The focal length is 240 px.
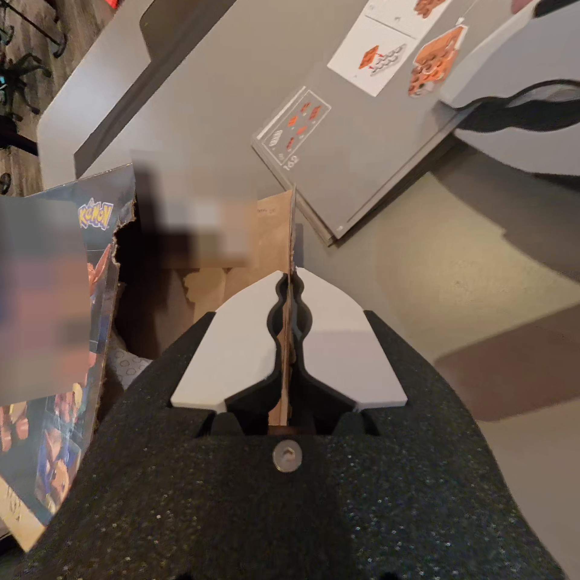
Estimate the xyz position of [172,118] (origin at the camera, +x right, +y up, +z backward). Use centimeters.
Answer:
(-13.3, 19.4, -27.5)

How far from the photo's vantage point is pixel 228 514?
0.042 meters

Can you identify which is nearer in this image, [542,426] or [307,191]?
[542,426]

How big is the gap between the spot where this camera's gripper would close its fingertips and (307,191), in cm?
8.5

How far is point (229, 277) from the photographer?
19.7 centimetres

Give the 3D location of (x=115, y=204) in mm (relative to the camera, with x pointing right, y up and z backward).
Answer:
(-122, 60, -170)

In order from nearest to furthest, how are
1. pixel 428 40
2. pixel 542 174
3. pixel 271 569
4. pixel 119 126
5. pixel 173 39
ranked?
pixel 271 569 → pixel 542 174 → pixel 428 40 → pixel 173 39 → pixel 119 126

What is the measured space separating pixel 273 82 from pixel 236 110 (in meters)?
0.042

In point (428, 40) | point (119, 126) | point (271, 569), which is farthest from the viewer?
point (119, 126)

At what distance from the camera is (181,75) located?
0.275 metres

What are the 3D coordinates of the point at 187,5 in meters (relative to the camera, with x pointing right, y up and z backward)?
(-0.120, 0.332, -0.284)

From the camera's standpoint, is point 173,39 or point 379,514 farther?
point 173,39

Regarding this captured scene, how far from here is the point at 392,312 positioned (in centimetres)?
16.0

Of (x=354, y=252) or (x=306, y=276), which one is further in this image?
(x=354, y=252)

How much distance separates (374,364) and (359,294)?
0.331 ft

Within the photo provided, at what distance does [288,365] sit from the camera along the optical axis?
0.516 ft

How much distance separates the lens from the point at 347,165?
17.9 cm

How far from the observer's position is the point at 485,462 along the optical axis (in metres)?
0.052

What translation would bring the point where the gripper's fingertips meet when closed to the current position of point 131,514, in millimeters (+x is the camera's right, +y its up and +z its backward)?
(-27, -49, 102)

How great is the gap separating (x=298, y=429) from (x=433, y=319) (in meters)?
0.113

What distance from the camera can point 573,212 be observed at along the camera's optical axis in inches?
5.02

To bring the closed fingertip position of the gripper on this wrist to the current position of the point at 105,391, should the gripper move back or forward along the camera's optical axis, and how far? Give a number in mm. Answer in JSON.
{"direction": "forward", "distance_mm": 30}

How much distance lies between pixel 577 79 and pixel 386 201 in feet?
0.297

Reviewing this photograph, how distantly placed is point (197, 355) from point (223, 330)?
1.3cm

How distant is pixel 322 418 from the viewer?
0.073m

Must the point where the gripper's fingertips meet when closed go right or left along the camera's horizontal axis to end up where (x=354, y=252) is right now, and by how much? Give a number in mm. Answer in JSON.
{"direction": "right", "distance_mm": 47}

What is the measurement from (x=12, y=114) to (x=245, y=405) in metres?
4.528
